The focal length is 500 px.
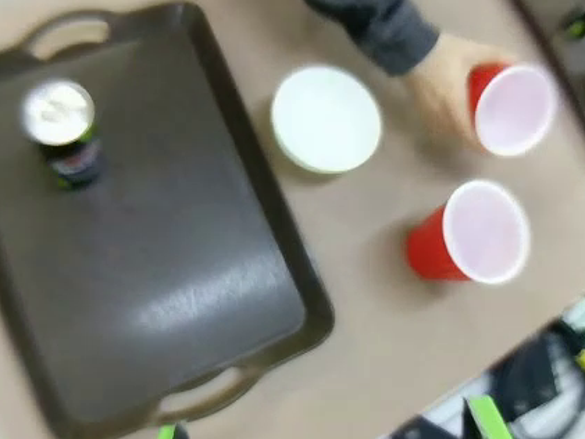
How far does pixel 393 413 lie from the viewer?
529 millimetres

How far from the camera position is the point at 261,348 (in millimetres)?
493

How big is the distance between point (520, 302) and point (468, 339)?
3.83 inches

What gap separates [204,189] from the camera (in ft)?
1.66

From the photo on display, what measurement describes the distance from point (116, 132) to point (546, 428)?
792 millimetres

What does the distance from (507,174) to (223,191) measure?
386 millimetres

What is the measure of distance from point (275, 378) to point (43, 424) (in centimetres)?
23.5

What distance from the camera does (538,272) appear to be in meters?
0.63

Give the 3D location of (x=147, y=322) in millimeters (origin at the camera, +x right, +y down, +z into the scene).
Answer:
(-137, 97, 457)

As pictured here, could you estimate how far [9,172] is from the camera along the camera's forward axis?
430 mm

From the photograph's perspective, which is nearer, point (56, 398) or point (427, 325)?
point (56, 398)

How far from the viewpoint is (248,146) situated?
20.30 inches

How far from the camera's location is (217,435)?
459mm

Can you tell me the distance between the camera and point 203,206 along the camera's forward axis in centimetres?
50.2

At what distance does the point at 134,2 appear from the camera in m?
0.52

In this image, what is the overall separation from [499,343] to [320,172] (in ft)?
1.05

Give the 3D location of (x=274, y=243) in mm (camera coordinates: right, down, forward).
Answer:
(-19, 25, 523)

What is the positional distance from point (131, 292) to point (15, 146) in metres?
0.18

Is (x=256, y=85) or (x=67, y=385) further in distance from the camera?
(x=256, y=85)

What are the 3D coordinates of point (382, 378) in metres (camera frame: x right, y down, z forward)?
(0.101, 0.177, 0.538)
